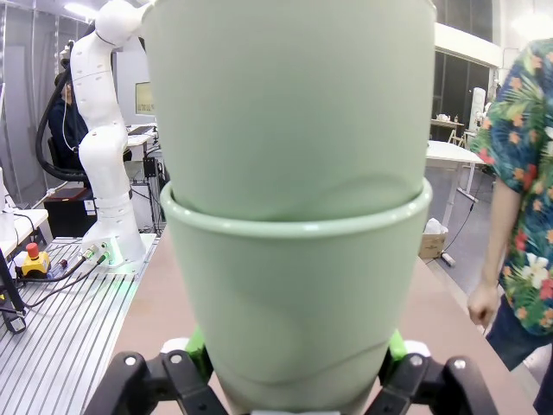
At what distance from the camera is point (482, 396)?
0.063 metres

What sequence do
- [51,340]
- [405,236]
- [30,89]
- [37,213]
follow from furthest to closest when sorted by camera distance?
1. [30,89]
2. [37,213]
3. [51,340]
4. [405,236]

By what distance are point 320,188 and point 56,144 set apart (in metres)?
3.206

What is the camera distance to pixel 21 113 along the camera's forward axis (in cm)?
283.0

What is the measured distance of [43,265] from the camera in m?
0.729

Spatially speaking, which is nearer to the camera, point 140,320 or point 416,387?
point 416,387

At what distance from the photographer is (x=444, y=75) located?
570.2cm

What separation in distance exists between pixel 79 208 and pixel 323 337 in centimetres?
243.9

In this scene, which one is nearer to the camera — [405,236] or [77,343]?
[405,236]

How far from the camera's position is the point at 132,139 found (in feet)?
7.727

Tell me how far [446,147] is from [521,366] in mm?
1634

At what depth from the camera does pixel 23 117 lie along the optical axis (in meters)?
2.902

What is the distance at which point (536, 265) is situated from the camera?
0.463 m

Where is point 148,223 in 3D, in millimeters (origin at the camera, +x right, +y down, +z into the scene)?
(-1106, 55, 2518)

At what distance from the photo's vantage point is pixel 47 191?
3.679 metres

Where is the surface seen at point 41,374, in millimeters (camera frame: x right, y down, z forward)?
(-487, 328, 448)

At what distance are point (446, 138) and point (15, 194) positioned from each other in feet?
26.029

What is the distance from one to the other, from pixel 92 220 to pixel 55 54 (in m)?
3.276

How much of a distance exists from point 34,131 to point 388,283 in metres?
4.741

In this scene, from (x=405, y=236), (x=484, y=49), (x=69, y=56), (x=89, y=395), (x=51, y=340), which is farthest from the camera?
(x=484, y=49)

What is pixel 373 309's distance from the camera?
70 mm

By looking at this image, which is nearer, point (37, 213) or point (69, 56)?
point (37, 213)

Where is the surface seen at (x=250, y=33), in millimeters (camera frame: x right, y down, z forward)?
(-4, -31, 46)
